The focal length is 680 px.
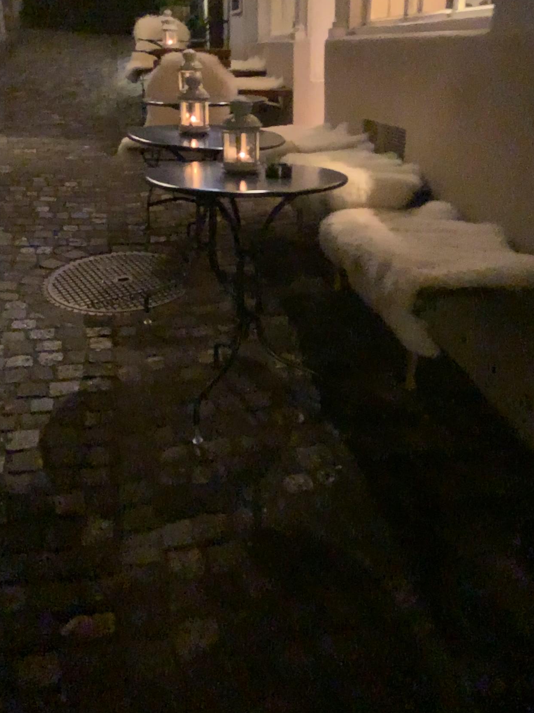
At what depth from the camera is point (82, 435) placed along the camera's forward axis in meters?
2.14

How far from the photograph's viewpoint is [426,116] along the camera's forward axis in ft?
7.97

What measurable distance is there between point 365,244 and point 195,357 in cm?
85

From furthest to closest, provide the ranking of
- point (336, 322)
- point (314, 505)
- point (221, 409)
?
1. point (336, 322)
2. point (221, 409)
3. point (314, 505)

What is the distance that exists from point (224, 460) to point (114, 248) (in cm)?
191

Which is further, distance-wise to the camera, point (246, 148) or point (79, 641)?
point (246, 148)

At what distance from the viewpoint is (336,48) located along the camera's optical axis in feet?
11.0

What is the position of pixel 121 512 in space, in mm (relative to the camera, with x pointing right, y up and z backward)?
(-392, -418, -1851)

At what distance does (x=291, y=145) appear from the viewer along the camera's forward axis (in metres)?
3.22

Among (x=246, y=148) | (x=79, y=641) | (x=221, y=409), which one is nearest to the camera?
(x=79, y=641)

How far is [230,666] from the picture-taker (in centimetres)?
145

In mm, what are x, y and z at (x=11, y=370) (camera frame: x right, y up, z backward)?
(-918, -50, -2461)

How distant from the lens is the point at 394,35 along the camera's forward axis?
105 inches

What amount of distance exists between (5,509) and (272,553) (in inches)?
28.6

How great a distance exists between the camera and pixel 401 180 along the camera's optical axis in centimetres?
246

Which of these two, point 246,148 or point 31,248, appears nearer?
point 246,148

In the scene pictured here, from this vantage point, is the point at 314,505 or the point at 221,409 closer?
the point at 314,505

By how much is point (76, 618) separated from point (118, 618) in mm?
91

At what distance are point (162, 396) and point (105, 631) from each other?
0.94m

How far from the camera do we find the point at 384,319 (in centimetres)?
188

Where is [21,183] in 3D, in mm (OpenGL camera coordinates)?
(-1571, 1104, -4328)

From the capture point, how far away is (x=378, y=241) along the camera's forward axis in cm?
205

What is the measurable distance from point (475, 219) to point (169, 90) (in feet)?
7.45
